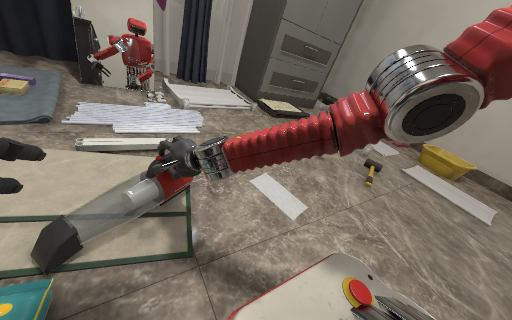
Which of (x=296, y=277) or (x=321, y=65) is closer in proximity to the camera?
(x=296, y=277)

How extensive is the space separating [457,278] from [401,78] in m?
0.912

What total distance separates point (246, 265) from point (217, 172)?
308 mm

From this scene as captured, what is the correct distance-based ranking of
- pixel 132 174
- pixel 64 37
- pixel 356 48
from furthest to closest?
1. pixel 356 48
2. pixel 64 37
3. pixel 132 174

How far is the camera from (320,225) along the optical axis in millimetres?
730

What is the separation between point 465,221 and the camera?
43.19 inches

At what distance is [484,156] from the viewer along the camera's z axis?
68.20 inches

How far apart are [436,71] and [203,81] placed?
186.8 centimetres

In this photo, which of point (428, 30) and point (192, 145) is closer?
point (192, 145)

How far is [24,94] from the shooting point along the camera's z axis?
2.758 ft

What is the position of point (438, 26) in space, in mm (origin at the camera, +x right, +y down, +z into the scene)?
(1794, -1313, 1914)

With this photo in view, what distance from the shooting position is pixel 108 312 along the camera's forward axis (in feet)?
1.212

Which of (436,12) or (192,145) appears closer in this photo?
(192,145)

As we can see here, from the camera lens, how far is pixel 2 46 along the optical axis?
1127 millimetres

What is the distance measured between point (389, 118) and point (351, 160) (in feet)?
3.970

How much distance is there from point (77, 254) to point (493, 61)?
28.98 inches

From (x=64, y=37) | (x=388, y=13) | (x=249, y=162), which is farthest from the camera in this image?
(x=388, y=13)

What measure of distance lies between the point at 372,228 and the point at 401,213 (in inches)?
11.47

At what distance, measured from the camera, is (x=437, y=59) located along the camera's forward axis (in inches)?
8.73

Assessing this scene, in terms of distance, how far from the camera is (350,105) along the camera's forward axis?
0.284 m

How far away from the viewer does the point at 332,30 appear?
1.782 meters

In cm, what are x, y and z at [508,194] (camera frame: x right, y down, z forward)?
(211.8, 28.9, 163.3)

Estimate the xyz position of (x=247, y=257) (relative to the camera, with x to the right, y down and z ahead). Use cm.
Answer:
(-2.4, 27.1, 54.1)
